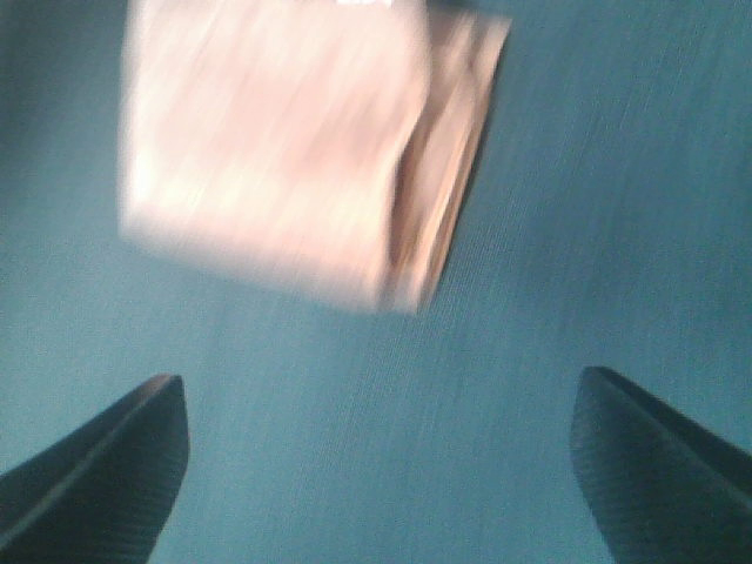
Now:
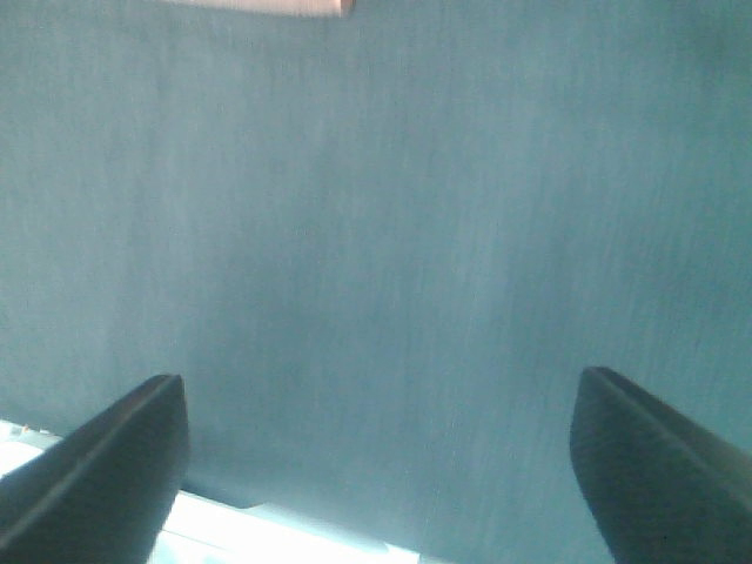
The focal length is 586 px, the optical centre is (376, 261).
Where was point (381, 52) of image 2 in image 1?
[486, 378]
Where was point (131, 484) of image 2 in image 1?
on the gripper
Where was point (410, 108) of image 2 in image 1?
[517, 453]
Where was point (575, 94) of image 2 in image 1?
hidden
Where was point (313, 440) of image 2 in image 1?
out of view
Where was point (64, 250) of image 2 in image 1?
hidden
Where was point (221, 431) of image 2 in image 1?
out of view
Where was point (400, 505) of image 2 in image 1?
out of view
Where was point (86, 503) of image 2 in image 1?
on the gripper
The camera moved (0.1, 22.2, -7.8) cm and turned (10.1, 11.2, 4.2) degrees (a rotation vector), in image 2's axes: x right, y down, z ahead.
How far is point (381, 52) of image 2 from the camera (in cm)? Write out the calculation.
Match in image 1: (486, 378)
Lens distortion: small
Corrected for the turn = (486, 378) rotated by (-10.1, -11.2, -4.2) degrees = (385, 483)
Disparity in y = 483 - 52 = 431 px
Pixels from centre = 483 - 261 = 222 px
Depth = (focal length · move down - pixels from centre · move ahead) / disparity = (586 · 22.2 - 222 · (-7.8)) / 431 = (13009.2 - (-1731.6)) / 431 = 14740.8 / 431 = 34.2 cm
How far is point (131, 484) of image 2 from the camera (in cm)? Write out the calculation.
Match in image 1: it moves with the camera, so can't triangulate
Depth ≈ 9.5 cm
